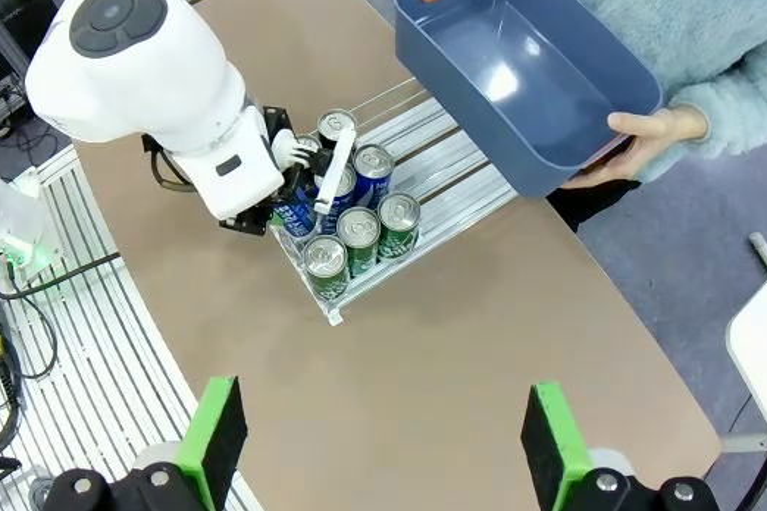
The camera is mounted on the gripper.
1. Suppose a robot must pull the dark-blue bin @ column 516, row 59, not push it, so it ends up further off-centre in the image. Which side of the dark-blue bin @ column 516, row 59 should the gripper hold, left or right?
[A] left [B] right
B
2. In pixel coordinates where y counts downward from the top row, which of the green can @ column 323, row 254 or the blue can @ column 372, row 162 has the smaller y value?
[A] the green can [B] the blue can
B
